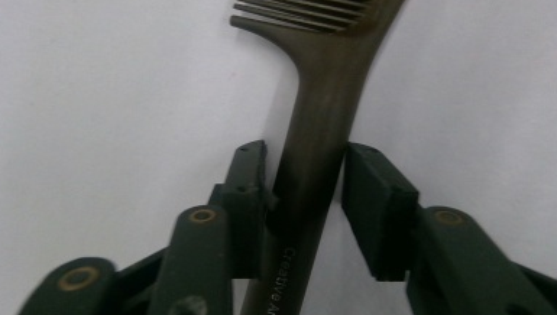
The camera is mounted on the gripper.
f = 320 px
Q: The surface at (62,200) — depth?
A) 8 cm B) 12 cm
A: B) 12 cm
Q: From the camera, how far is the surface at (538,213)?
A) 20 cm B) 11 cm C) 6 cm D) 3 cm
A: B) 11 cm
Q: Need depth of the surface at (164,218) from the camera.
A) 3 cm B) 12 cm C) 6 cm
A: B) 12 cm
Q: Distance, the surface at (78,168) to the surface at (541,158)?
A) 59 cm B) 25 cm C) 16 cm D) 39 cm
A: C) 16 cm
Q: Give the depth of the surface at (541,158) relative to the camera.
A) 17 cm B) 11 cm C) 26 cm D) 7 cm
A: B) 11 cm
